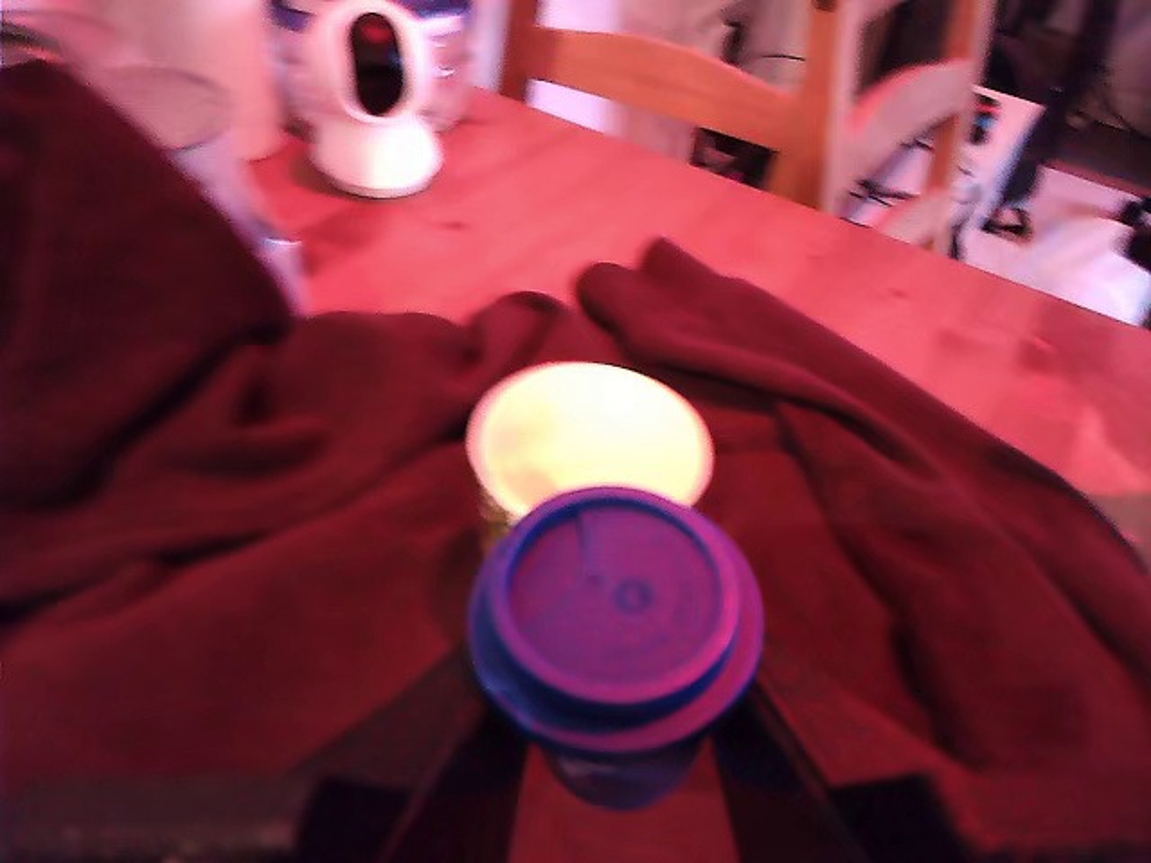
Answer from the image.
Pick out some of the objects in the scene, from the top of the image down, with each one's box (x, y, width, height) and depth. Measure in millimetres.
1. wooden chair: [500, 0, 493, 252]; 631 mm
2. white security camera: [306, 0, 136, 198]; 522 mm
3. clear glass: [424, 16, 49, 115]; 605 mm
4. dark red cloth: [0, 63, 1151, 786]; 331 mm
5. white round lid: [468, 363, 246, 157]; 324 mm

